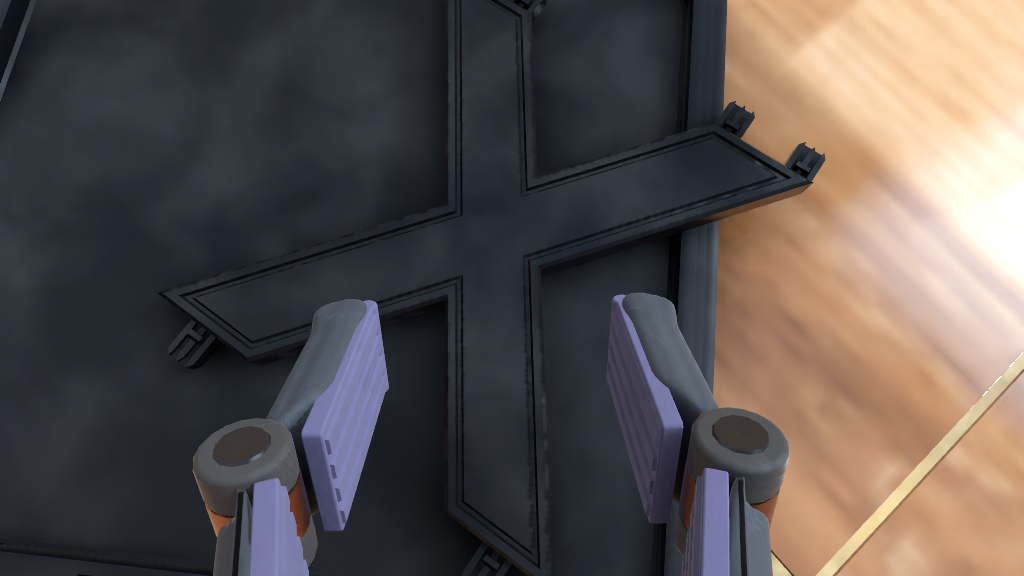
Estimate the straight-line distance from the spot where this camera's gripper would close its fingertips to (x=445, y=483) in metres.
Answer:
0.053

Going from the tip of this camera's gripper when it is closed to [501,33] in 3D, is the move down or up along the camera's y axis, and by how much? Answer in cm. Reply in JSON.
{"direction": "up", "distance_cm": 10.3}

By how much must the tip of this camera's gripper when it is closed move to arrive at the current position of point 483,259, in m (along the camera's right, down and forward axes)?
(-0.005, -0.027, 0.052)

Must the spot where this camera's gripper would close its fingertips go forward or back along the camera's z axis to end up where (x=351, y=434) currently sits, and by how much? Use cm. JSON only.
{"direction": "back", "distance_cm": 1.8}

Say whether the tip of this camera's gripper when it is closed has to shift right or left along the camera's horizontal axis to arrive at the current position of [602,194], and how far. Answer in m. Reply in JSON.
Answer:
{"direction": "right", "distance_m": 0.031}

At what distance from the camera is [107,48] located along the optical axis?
0.214 meters

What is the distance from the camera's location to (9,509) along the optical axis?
177 millimetres

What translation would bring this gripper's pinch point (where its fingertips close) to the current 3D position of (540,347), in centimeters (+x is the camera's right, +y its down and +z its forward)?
(1.2, -0.1, 4.5)

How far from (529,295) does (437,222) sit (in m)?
0.036

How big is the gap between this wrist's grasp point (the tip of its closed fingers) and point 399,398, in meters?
0.065

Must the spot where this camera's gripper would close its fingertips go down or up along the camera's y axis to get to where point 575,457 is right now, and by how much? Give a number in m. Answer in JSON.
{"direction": "down", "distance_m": 0.033}

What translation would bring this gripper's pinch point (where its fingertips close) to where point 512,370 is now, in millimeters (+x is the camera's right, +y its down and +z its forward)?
(4, 5, 43)

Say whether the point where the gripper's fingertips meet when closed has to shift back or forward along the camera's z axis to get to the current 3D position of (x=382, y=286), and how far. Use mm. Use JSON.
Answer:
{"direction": "forward", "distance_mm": 50}

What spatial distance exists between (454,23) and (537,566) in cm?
16.9

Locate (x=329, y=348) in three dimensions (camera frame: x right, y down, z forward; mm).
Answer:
(-36, 12, 122)

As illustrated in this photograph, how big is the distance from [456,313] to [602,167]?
0.212 feet

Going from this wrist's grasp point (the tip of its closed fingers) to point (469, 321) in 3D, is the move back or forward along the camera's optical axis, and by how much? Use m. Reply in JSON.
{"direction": "forward", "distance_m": 0.047}

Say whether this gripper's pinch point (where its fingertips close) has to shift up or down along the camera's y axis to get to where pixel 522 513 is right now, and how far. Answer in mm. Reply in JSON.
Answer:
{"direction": "down", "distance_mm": 43}

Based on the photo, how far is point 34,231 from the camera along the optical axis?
0.648ft

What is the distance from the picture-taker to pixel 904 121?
23.3cm
